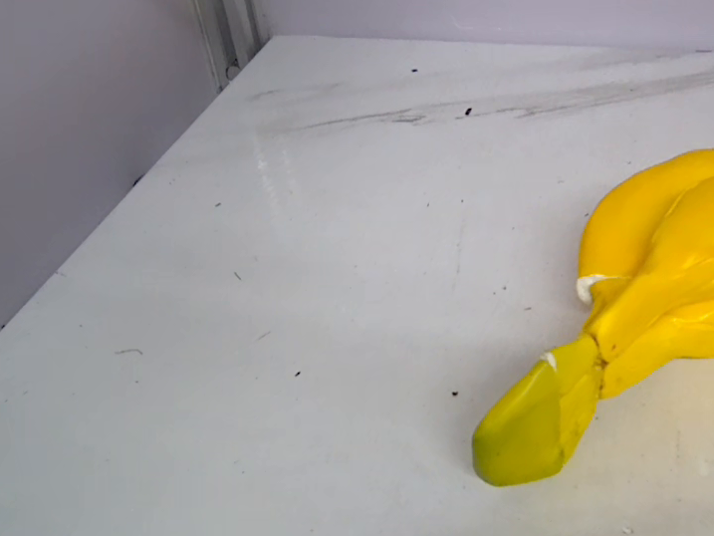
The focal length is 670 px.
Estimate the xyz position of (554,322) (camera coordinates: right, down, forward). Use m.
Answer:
(0.070, 0.018, 0.231)

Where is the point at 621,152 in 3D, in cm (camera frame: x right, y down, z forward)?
(12.1, -4.8, 30.5)

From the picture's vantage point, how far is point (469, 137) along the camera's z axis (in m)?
0.334

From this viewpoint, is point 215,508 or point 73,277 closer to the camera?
point 215,508

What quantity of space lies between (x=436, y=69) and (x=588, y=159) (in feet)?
0.405

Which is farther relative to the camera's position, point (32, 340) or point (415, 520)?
point (32, 340)

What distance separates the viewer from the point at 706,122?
0.314 metres

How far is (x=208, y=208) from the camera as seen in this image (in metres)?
0.321

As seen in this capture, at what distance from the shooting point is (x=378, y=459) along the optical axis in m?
0.200

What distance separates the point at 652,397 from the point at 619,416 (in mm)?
14

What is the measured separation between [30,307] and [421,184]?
17.1 centimetres

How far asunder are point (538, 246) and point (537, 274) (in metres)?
0.016

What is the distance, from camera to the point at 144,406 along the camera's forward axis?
0.768ft

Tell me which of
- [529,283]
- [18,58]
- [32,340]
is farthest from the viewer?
[18,58]

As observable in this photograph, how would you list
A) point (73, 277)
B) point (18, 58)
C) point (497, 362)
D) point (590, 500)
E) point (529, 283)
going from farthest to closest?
point (18, 58) → point (73, 277) → point (529, 283) → point (497, 362) → point (590, 500)

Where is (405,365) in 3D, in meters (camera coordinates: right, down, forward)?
(0.017, 0.032, 0.228)

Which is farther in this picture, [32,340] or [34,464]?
[32,340]

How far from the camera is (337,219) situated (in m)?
0.299

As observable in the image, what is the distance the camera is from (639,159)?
0.981 ft

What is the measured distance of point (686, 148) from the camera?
0.299 m

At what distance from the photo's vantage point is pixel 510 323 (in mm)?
234

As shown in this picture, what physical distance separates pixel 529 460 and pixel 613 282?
0.194ft

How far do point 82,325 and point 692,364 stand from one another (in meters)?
0.225
